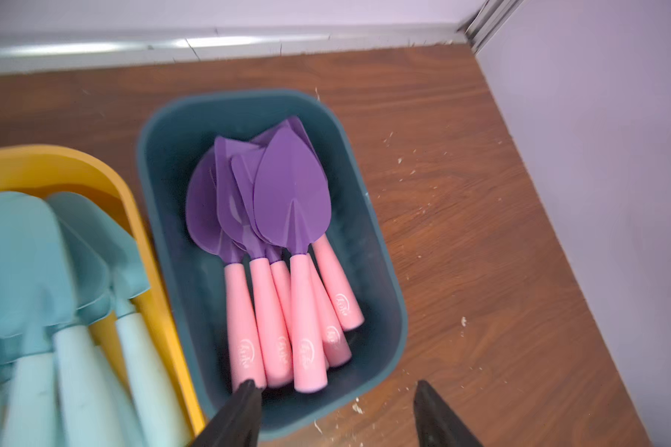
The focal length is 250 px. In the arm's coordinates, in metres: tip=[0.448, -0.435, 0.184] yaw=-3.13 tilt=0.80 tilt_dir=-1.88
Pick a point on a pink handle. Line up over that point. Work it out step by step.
Pink handle: at (338, 289)
Spot straight below the gripper: (286, 349)
Gap right in the image ~ 0.049 m
Gap up in the image ~ 0.048 m
Image right, in the arm's axes = (cos(yaw), sin(yaw)) = (cos(-3.13), sin(-3.13)) = (-1.000, -0.012)
Image up, in the arm's axes = (-sin(yaw), cos(yaw)) = (0.012, -1.000)
Move = gap right * image right + gap up * image up = 0.049 * (-1.000, -0.012) + 0.048 * (0.012, -1.000) = (-0.048, -0.049) m
Target = tip + move = (0.448, -0.435) + (-0.048, -0.049) = (0.400, -0.484) m
Length of the move = sqrt((-0.048)**2 + (-0.049)**2) = 0.069 m
Lined up before the move (within 0.02 m)? 0.069 >= 0.02, so no
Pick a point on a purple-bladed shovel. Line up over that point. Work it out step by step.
Purple-bladed shovel: at (234, 221)
Spot straight below the gripper: (286, 349)
Gap right in the image ~ -0.051 m
Gap up in the image ~ 0.101 m
Image right, in the arm's axes = (cos(yaw), sin(yaw)) = (cos(-3.13), sin(-3.13)) = (-1.000, -0.012)
Image up, in the arm's axes = (-sin(yaw), cos(yaw)) = (0.012, -1.000)
Move = gap right * image right + gap up * image up = -0.051 * (-1.000, -0.012) + 0.101 * (0.012, -1.000) = (0.052, -0.100) m
Target = tip + move = (0.448, -0.435) + (0.052, -0.100) = (0.500, -0.535) m
Length of the move = sqrt(0.052**2 + (-0.100)**2) = 0.113 m
Lined up before the move (within 0.02 m)? 0.113 >= 0.02, so no
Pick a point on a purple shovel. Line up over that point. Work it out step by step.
Purple shovel: at (291, 196)
Spot straight below the gripper: (286, 349)
Gap right in the image ~ -0.003 m
Gap up in the image ~ 0.126 m
Image right, in the arm's axes = (cos(yaw), sin(yaw)) = (cos(-3.13), sin(-3.13)) = (-1.000, -0.012)
Image up, in the arm's axes = (-sin(yaw), cos(yaw)) = (0.012, -1.000)
Move = gap right * image right + gap up * image up = -0.003 * (-1.000, -0.012) + 0.126 * (0.012, -1.000) = (0.005, -0.126) m
Target = tip + move = (0.448, -0.435) + (0.005, -0.126) = (0.453, -0.561) m
Length of the move = sqrt(0.005**2 + (-0.126)**2) = 0.126 m
Lined up before the move (within 0.02 m)? 0.126 >= 0.02, so no
